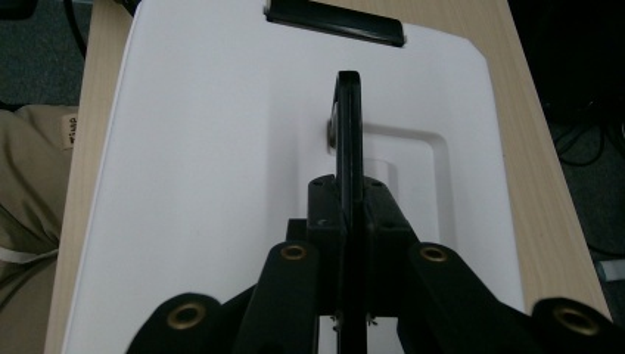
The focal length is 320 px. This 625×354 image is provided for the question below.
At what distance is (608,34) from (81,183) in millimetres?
1435

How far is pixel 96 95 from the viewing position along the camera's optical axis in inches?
13.91

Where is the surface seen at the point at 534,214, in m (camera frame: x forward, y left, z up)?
(0.410, -0.287, -0.049)

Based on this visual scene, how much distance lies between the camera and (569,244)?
40.9 centimetres

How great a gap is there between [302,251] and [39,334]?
1.464ft

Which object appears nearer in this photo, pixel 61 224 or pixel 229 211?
pixel 229 211

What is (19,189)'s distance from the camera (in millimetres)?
391

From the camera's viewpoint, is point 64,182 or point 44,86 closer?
point 64,182

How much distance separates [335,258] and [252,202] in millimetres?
45

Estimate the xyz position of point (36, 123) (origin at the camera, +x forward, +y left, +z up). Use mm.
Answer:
(410, 356, 69)

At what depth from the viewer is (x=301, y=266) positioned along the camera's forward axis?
2.57 inches

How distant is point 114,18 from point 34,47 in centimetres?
97.6

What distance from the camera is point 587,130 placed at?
1367mm

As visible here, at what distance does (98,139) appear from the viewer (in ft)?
1.11

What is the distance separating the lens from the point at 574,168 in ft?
4.30

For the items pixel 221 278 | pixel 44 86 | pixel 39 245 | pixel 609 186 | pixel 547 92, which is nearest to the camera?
pixel 221 278

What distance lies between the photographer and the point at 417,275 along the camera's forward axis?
63 mm
